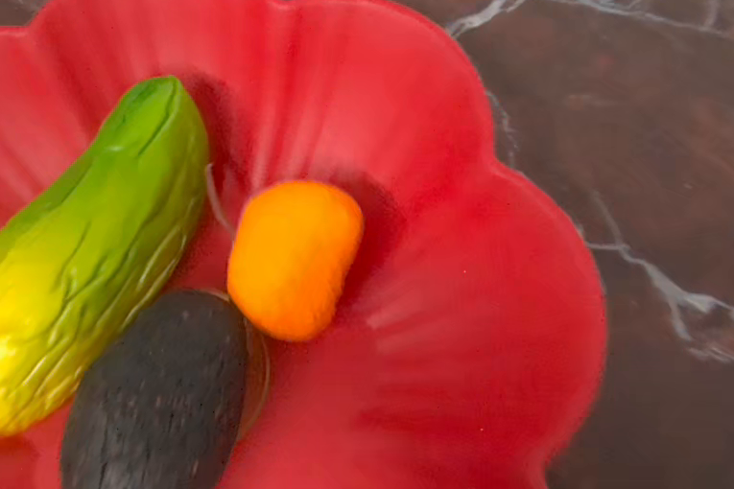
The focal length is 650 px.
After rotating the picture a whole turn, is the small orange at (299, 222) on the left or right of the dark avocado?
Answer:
right
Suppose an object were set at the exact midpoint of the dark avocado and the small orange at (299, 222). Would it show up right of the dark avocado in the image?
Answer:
yes
